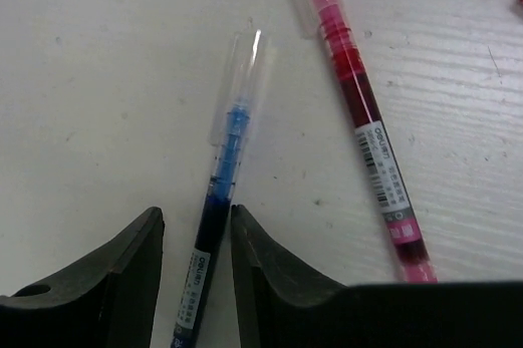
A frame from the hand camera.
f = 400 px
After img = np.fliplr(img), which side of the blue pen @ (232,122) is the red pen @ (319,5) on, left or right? Left.
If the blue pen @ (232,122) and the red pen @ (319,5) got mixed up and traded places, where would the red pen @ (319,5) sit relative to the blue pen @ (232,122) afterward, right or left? Left.
